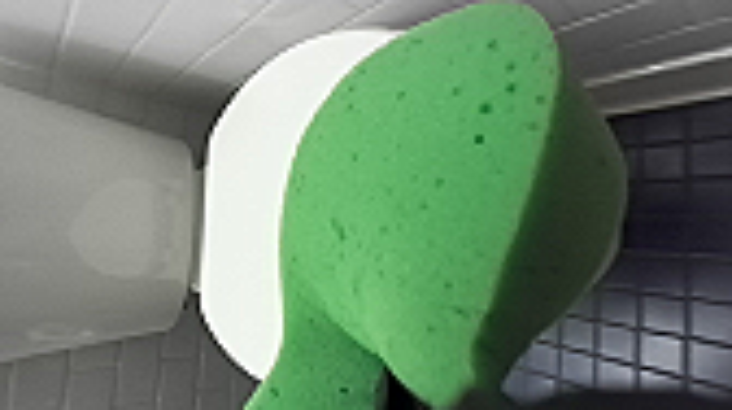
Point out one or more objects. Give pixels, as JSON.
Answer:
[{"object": "sponge", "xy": [437, 207]}, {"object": "lid", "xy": [241, 220]}]

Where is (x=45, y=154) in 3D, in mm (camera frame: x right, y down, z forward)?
(-425, -74, 518)

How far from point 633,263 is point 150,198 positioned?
721mm

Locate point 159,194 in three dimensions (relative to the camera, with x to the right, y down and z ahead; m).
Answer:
(-0.314, -0.023, 0.607)

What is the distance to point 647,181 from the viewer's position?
1.730ft

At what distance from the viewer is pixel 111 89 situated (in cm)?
72.9

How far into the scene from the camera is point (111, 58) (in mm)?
604

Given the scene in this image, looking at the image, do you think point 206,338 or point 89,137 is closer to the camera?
point 89,137

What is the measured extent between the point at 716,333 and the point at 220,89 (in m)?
0.81

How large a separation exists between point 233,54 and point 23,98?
30.2 cm

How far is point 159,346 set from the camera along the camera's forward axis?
0.79 meters

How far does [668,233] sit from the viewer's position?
503 mm

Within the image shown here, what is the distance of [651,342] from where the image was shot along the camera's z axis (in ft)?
1.66

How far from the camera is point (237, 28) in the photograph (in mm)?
483

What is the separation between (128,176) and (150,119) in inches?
9.59

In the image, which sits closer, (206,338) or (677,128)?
(677,128)

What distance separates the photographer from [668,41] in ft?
1.34
